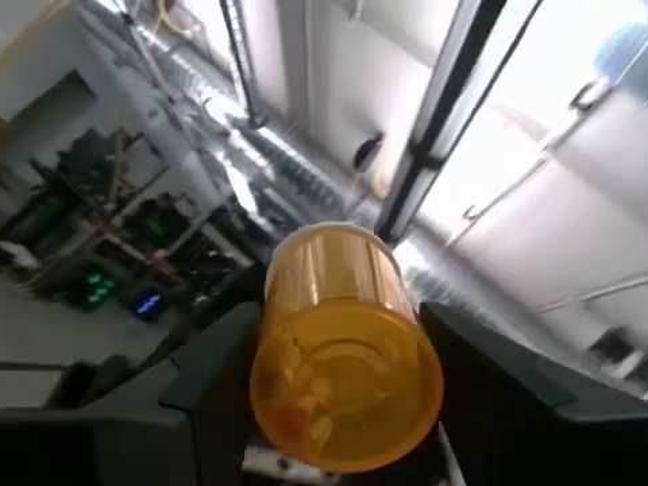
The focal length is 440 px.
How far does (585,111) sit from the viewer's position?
2279 mm

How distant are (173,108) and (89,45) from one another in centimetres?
119.7

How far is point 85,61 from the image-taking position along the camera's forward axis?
4.906m

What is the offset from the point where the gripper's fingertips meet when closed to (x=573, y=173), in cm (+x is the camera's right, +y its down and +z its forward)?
(143.8, -42.4, 249.5)

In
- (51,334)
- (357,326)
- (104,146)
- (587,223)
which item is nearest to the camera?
(357,326)

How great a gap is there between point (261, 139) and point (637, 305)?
11.301 feet

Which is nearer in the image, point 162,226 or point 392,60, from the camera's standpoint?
point 392,60

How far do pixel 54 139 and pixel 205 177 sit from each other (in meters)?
1.657

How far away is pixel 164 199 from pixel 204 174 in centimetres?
57.3

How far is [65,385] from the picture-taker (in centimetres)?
18.7

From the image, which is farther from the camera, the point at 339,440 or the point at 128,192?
the point at 128,192

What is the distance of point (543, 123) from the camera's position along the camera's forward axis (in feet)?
8.204

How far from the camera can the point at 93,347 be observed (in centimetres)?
376.2

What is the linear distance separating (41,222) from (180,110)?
2.044 meters

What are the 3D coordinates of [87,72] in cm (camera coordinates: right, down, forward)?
(-272.0, -195.9, 485.3)

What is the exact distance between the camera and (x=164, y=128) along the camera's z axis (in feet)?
16.764

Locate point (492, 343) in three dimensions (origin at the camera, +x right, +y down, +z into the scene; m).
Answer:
(0.031, 0.018, 0.081)

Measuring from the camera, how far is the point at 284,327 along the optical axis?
8.5 cm

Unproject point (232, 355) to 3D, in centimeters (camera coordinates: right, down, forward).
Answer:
(-1.7, 2.0, 7.8)

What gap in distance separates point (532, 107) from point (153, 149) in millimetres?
4077

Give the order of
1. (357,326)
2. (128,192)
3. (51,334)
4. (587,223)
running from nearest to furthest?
(357,326) → (587,223) → (51,334) → (128,192)

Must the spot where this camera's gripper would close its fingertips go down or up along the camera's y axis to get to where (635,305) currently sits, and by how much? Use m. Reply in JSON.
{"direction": "down", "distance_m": 0.406}

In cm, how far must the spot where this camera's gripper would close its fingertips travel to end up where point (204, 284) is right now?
525.5

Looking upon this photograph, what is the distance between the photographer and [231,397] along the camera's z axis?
7.8cm

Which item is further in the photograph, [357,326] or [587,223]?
[587,223]

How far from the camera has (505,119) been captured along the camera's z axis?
103.74 inches

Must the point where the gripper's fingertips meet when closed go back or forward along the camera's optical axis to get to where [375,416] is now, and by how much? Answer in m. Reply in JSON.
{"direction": "back", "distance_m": 0.022}
